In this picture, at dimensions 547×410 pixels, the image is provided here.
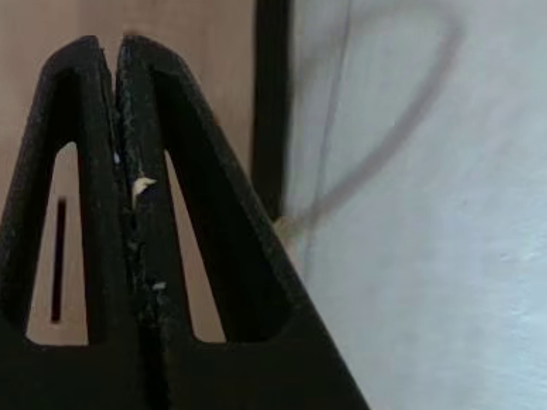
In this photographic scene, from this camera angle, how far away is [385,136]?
0.436m

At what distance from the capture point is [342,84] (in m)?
0.436

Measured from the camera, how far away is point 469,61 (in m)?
0.429

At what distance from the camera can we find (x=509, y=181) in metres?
0.431

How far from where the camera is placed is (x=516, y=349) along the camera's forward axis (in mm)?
435

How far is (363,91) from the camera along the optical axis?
0.435 m

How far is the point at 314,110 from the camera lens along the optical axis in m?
0.439
